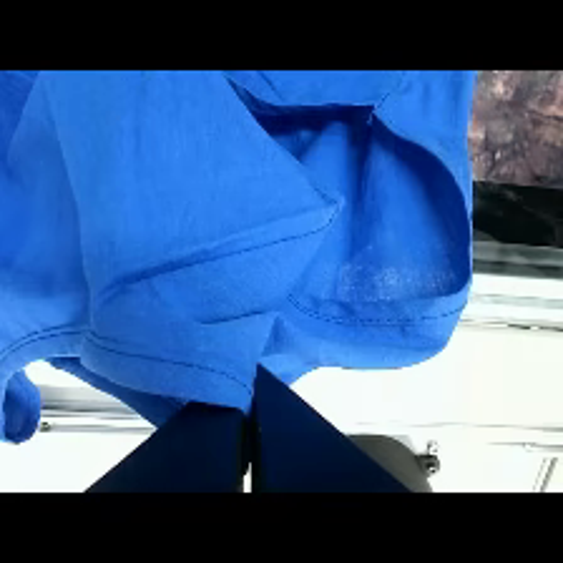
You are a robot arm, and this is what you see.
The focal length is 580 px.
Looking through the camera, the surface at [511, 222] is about 38.5 centimetres away.
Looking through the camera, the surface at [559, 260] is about 39.9 centimetres away.
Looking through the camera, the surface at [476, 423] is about 45.0 centimetres away.
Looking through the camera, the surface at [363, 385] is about 42.8 centimetres away.
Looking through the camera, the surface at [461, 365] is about 42.7 centimetres away.
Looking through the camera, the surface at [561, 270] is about 40.2 centimetres away.
